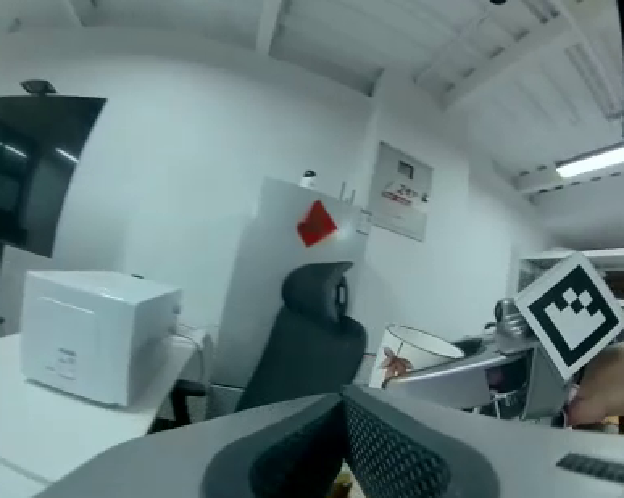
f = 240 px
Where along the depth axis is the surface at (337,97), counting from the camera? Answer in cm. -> Around 175.3 centimetres
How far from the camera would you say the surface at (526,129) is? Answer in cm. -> Around 167.3 centimetres
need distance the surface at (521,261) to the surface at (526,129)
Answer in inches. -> Around 54.8 inches
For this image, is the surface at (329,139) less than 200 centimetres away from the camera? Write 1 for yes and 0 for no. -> 1
